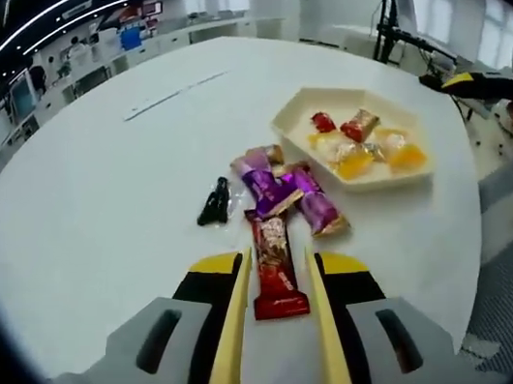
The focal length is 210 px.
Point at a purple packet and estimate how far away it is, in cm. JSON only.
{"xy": [316, 208], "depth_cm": 16.5}
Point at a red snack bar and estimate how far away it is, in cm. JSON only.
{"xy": [281, 300], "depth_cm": 11.7}
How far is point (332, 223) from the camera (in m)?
0.16
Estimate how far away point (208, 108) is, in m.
0.33
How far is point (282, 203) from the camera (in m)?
0.17
